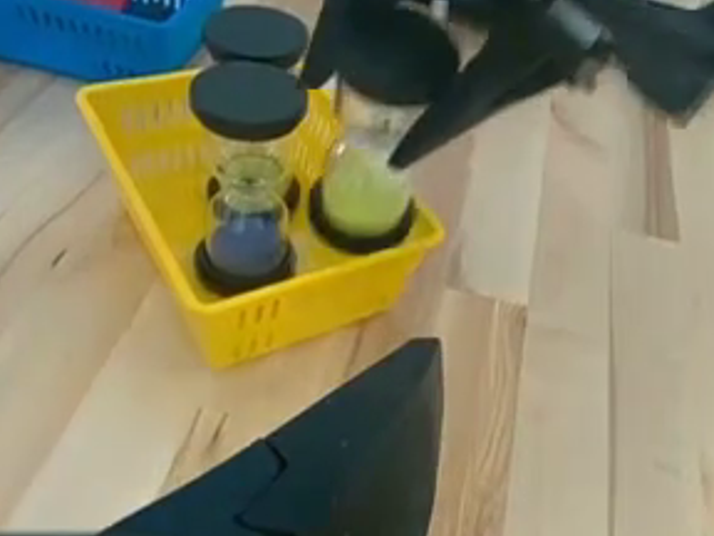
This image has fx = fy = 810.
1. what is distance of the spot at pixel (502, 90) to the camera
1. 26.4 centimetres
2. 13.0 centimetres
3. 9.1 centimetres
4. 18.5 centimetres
1. 26.4 centimetres
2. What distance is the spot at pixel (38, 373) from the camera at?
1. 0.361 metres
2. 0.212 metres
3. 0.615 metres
1. 0.361 metres
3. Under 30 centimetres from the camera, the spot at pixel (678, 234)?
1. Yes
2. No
2. No
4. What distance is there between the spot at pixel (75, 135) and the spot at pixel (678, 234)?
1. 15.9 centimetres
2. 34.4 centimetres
2. 34.4 centimetres
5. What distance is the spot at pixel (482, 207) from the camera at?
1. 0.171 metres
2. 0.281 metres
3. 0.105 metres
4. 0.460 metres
4. 0.460 metres
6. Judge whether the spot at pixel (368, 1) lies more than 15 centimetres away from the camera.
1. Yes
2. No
1. Yes
